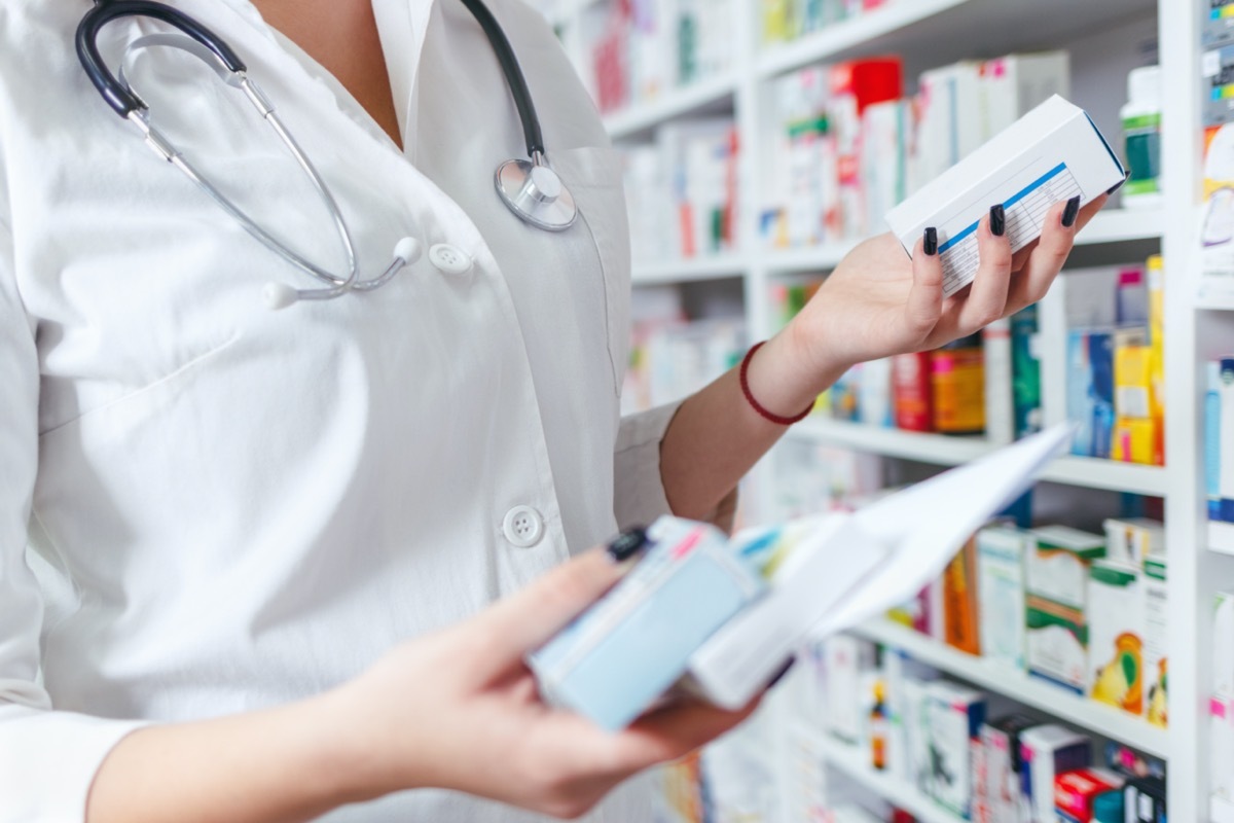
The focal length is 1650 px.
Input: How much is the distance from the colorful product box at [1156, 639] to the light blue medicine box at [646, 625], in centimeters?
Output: Roughly 56.1 cm in a straight line.
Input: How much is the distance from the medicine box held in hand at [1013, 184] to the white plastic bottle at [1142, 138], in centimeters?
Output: Roughly 22.3 cm in a straight line.
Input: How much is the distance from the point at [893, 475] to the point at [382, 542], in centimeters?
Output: Roughly 79.5 cm in a straight line.
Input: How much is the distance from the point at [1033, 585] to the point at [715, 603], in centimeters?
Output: Roughly 61.2 cm in a straight line.
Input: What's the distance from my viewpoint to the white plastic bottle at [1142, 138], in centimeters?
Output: Estimated at 108.0 cm.
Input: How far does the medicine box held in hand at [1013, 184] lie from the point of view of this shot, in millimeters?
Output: About 905 mm.
